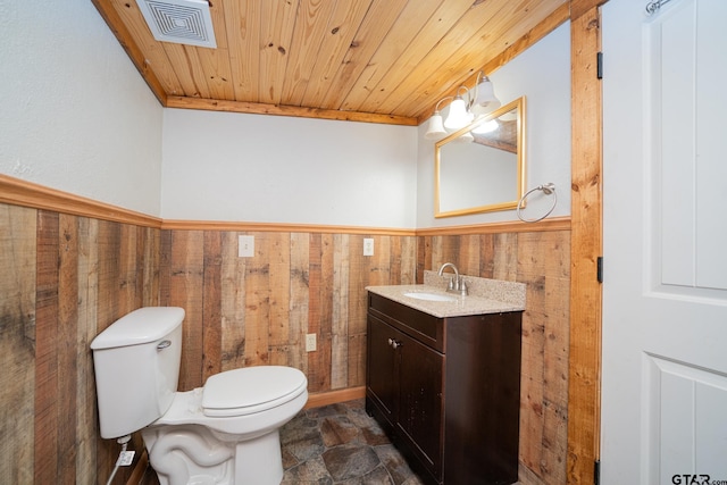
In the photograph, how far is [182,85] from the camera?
1801 millimetres

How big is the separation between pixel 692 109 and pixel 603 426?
42.1 inches

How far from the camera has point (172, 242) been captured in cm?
188

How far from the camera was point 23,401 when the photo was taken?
766 millimetres

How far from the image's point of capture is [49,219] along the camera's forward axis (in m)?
0.86

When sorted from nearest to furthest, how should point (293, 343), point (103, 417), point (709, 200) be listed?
1. point (709, 200)
2. point (103, 417)
3. point (293, 343)

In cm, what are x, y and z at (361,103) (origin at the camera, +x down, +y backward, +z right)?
(-96, -208, -1)

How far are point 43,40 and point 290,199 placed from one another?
1.34 meters

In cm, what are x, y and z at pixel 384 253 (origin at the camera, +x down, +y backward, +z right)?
(9, -228, 16)

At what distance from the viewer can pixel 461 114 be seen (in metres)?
1.57

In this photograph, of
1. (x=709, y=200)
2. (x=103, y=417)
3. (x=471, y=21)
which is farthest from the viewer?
(x=471, y=21)

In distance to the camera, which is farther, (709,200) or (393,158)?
(393,158)

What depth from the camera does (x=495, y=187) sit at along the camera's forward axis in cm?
155

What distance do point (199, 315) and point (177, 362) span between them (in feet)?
1.81

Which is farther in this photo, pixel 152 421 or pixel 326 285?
pixel 326 285

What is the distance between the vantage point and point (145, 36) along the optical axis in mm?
1356

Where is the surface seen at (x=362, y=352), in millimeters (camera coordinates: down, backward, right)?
(814, -2211, -4)

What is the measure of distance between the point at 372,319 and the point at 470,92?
1.47 m

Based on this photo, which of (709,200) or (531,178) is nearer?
(709,200)

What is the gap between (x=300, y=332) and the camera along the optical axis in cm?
208

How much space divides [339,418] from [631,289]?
1721 mm

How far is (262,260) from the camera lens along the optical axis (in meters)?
2.02

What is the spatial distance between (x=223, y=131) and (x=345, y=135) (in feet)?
2.72
